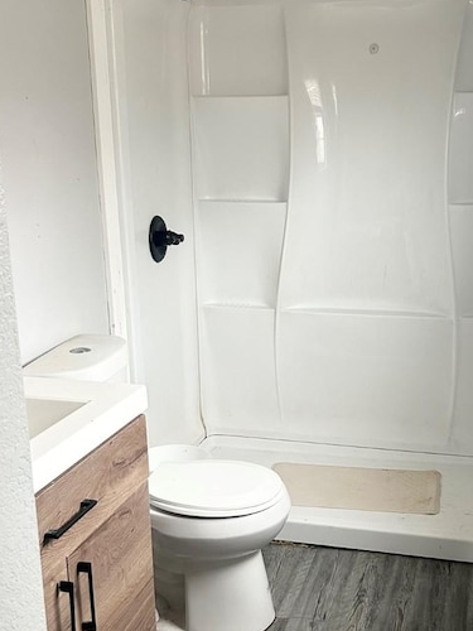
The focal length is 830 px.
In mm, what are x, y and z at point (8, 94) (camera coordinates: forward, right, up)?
(2143, -565, 548)

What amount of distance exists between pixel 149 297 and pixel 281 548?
3.27 ft

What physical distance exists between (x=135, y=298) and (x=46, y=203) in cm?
57

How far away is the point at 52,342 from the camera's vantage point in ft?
7.77

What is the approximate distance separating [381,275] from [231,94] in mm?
912

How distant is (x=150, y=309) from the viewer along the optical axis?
2.99 meters

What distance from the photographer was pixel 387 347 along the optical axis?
10.8 feet

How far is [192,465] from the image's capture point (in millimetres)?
2401

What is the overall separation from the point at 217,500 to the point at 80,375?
1.59 feet

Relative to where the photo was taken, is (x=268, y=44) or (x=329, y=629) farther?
(x=268, y=44)

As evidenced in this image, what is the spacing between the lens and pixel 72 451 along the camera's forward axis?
154 centimetres

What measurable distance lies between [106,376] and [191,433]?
1.24 meters

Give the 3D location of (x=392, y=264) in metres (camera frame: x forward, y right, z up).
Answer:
(3.22, 0.61, 0.20)

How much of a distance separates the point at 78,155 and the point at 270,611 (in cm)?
144

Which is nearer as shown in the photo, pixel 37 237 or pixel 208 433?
pixel 37 237

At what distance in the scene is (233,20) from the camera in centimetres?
321

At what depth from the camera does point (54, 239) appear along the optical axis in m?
2.39

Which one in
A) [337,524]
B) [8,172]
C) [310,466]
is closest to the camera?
[8,172]

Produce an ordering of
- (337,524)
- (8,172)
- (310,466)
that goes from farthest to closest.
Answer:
(310,466) > (337,524) > (8,172)

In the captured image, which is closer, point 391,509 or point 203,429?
point 391,509

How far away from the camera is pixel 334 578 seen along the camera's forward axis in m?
2.60

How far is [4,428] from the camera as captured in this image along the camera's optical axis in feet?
3.29

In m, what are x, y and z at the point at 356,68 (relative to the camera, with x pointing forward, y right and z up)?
(3.12, 0.45, 0.91)
